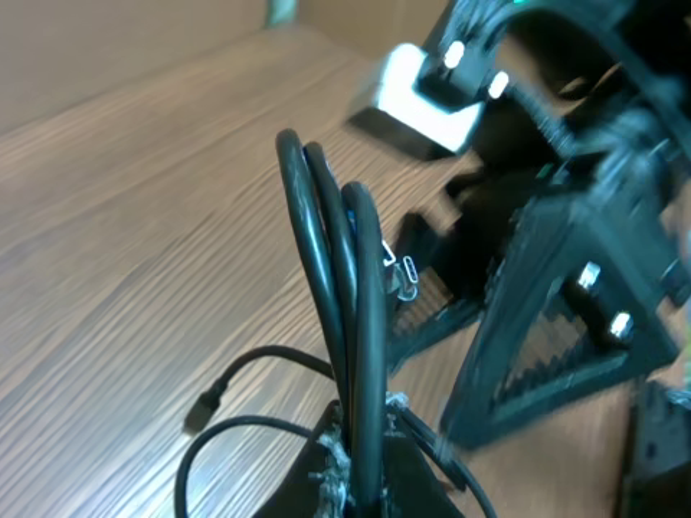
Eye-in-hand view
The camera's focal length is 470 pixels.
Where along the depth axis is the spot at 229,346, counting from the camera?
about 429 millimetres
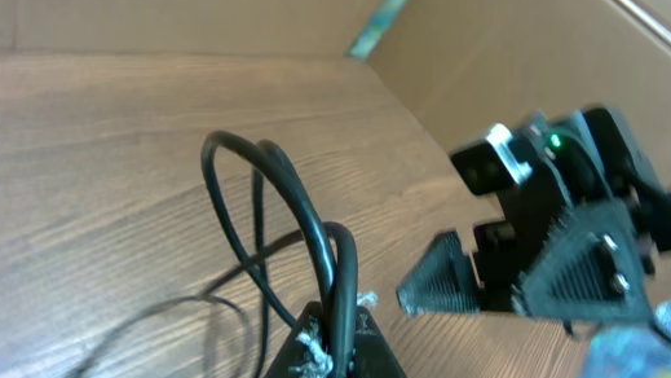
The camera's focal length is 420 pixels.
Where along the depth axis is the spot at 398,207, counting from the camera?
about 741 millimetres
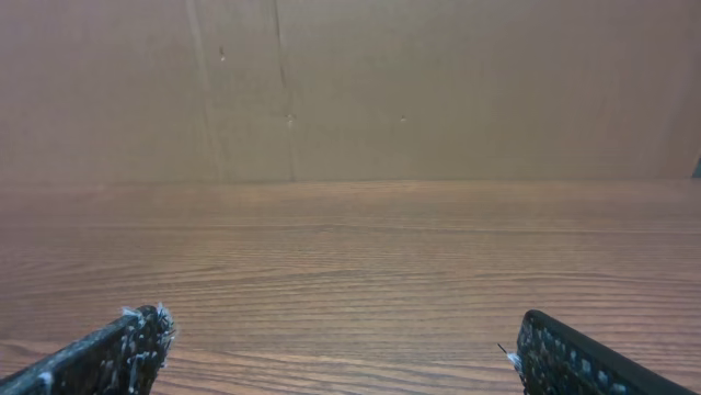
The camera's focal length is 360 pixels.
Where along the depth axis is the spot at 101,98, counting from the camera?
about 627 millimetres
